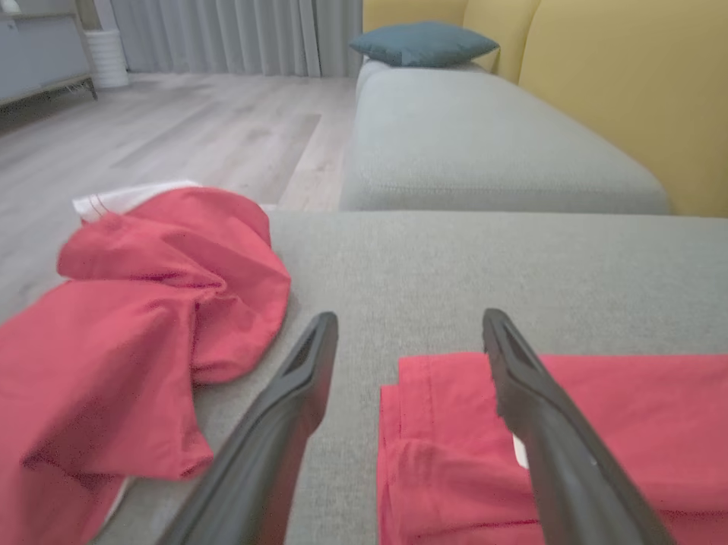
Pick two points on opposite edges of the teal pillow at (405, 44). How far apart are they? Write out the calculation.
Real size ≈ 64.5 cm
Opposite edges: (349, 44), (498, 44)
Apparent size = 498 - 349 = 149 px
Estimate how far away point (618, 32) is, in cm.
83.2
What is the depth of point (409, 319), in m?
0.26
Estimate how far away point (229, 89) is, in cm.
270.3
